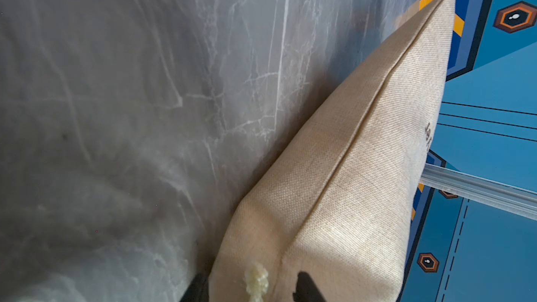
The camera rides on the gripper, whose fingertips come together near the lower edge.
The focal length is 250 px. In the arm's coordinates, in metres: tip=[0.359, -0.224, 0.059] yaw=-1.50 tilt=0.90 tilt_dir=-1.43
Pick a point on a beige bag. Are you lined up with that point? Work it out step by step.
Beige bag: at (321, 220)
Going straight down, the gripper lands at: (254, 286)
Error right in the image ≈ 0.049 m
Error up in the image ≈ 0.000 m
Image right, in the arm's axes = (cos(yaw), sin(yaw)) = (cos(-1.50), sin(-1.50)) = (0.071, -0.997)
Image up, in the arm's axes = (-sin(yaw), cos(yaw)) = (0.997, 0.071)
Move = error right × image right + error up × image up = 0.049 × (0.071, -0.997) + 0.000 × (0.997, 0.071) = (0.003, -0.049) m
New position = tip + move = (0.359, -0.224) + (0.003, -0.049) = (0.362, -0.273) m
Length of the move = √(0.003² + (-0.049)²) = 0.049 m
Lined up (within 0.02 m)? 0.049 ≥ 0.02, so no
